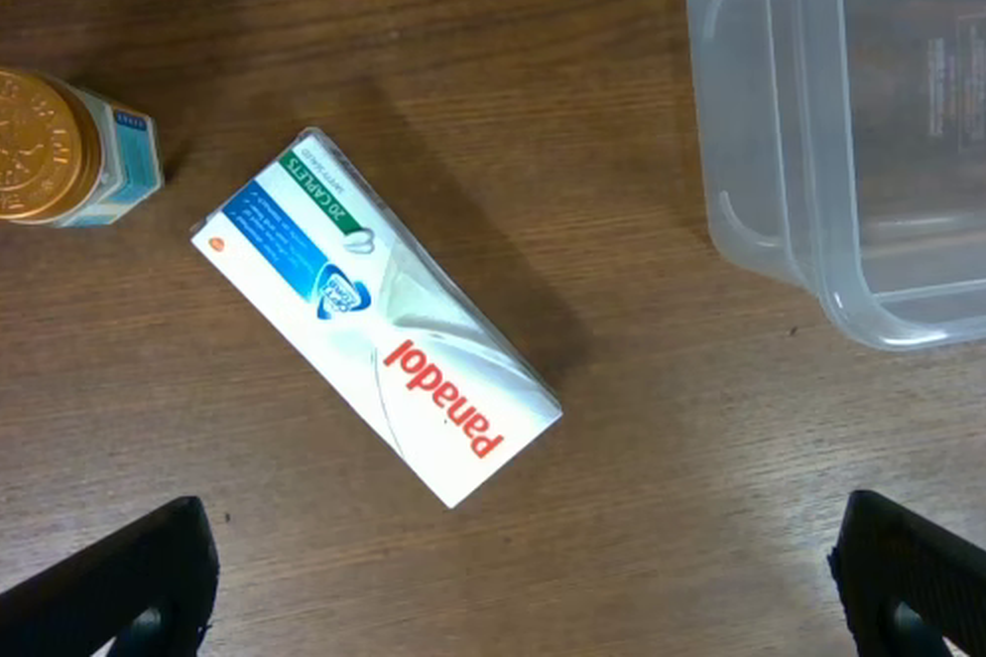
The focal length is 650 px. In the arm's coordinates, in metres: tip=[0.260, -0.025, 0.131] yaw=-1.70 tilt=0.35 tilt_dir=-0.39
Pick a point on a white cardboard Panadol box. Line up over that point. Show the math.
White cardboard Panadol box: pixel (320, 257)
Where the gripper would land: (495, 364)
Offset right in the image ~ -0.054 m
Offset up in the image ~ 0.034 m
Image right, in the arm's axes = (cos(yaw), sin(yaw)) = (cos(-1.70), sin(-1.70)) = (-0.129, -0.992)
Image up, in the arm's axes = (-sin(yaw), cos(yaw)) = (0.992, -0.129)
Move = offset right * image right + offset up * image up = -0.054 * (-0.129, -0.992) + 0.034 * (0.992, -0.129) = (0.041, 0.049) m
New position = tip + move = (0.260, -0.025) + (0.041, 0.049) = (0.301, 0.024) m
Distance to move = sqrt(0.041**2 + 0.049**2) = 0.064 m
Lined up before moving (within 0.02 m)? 0.064 >= 0.02, so no
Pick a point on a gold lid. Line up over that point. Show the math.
Gold lid: pixel (10, 147)
Where the gripper would land: (495, 364)
Offset right in the image ~ -0.126 m
Offset up in the image ~ 0.063 m
Image right, in the arm's axes = (cos(yaw), sin(yaw)) = (cos(-1.70), sin(-1.70)) = (-0.129, -0.992)
Image up, in the arm's axes = (-sin(yaw), cos(yaw)) = (0.992, -0.129)
Move = offset right * image right + offset up * image up = -0.126 * (-0.129, -0.992) + 0.063 * (0.992, -0.129) = (0.079, 0.117) m
New position = tip + move = (0.260, -0.025) + (0.079, 0.117) = (0.339, 0.092) m
Distance to move = sqrt(0.079**2 + 0.117**2) = 0.141 m
Lined up before moving (within 0.02 m)? 0.141 >= 0.02, so no
